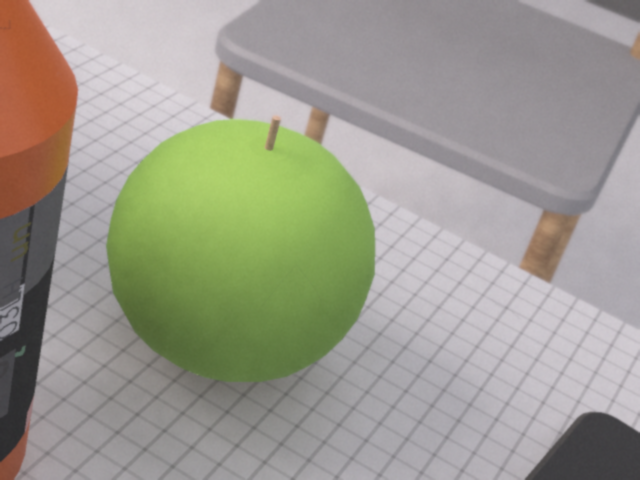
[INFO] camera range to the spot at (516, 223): 202.5cm
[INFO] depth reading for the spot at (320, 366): 38.8cm
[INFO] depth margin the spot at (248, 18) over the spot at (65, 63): 108.1cm
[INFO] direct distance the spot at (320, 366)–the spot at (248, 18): 100.7cm
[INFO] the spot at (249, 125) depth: 35.5cm
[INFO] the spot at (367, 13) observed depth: 143.6cm
